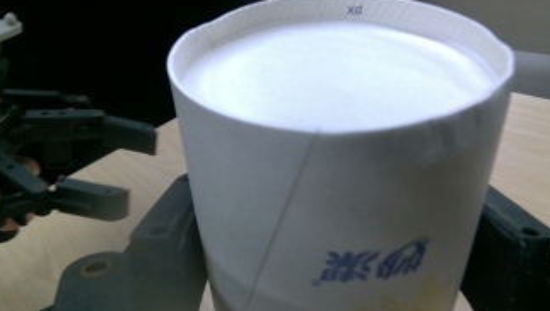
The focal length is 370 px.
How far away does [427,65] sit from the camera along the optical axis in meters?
0.066

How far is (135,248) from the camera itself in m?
0.070

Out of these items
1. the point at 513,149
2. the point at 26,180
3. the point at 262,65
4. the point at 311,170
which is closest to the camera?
the point at 311,170

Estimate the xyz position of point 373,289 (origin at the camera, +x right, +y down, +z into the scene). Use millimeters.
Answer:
(16, 22, 58)

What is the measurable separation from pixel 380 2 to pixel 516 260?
0.059 meters

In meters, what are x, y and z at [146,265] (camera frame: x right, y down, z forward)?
(-0.024, 0.021, 0.070)

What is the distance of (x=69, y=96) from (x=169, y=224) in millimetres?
256

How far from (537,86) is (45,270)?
1660 mm

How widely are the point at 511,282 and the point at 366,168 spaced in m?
0.045

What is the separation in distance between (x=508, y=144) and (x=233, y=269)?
413 mm

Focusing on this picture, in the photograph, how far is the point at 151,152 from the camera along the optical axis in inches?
11.35

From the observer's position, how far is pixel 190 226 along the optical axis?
0.249ft

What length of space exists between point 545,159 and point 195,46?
403 mm

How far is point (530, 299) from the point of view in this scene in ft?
0.222

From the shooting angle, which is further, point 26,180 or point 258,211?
point 26,180

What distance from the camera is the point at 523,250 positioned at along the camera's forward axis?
65 millimetres

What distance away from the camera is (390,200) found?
0.050 metres

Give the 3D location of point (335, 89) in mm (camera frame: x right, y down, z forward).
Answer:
(10, -11, 62)

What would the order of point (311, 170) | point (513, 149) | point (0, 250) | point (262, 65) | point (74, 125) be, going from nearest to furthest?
point (311, 170) < point (262, 65) < point (74, 125) < point (513, 149) < point (0, 250)

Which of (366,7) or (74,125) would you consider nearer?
(366,7)

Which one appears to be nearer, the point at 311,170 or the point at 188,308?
the point at 311,170

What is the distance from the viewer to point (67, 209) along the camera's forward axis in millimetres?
224

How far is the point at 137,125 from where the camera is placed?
0.910 ft
